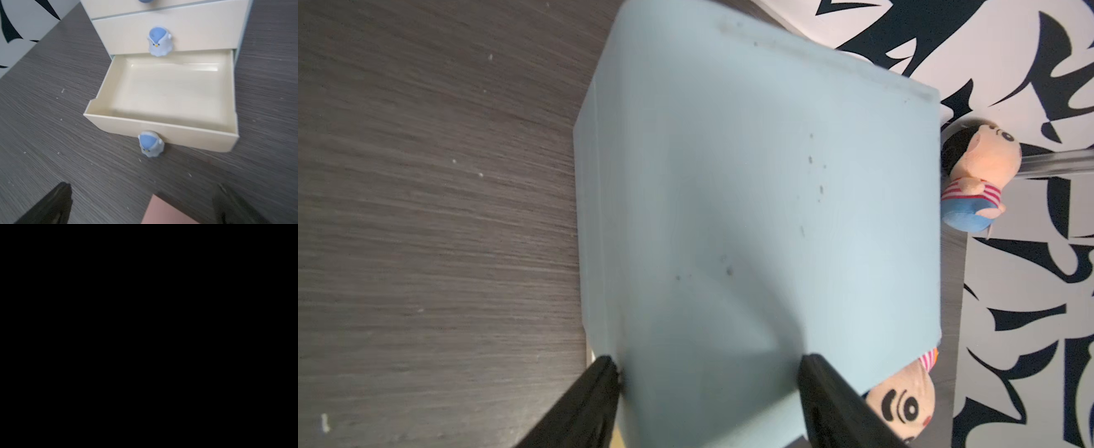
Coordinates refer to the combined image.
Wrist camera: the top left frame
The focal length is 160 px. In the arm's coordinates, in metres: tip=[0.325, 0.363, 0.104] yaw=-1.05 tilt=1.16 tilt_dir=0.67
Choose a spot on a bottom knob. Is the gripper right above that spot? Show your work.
Bottom knob: at (150, 144)
Spot straight below the gripper: (170, 207)
Offset right in the picture ≈ -0.010 m
Offset up in the picture ≈ 0.049 m
Picture right, in the arm's axes = (cos(yaw), sin(yaw)) = (cos(-1.05), sin(-1.05)) = (0.498, -0.867)
Picture up, in the arm's axes = (-sin(yaw), cos(yaw)) = (0.867, 0.498)
Move = offset right · picture right + offset up · picture up = -0.010 · (0.498, -0.867) + 0.049 · (0.867, 0.498) = (0.038, 0.033) m
Target = tip + move = (0.325, 0.363) + (0.038, 0.033) = (0.363, 0.396) m
Length of the move = √(0.038² + 0.033²) = 0.050 m
Lined up (within 0.02 m)? 0.050 ≥ 0.02, so no
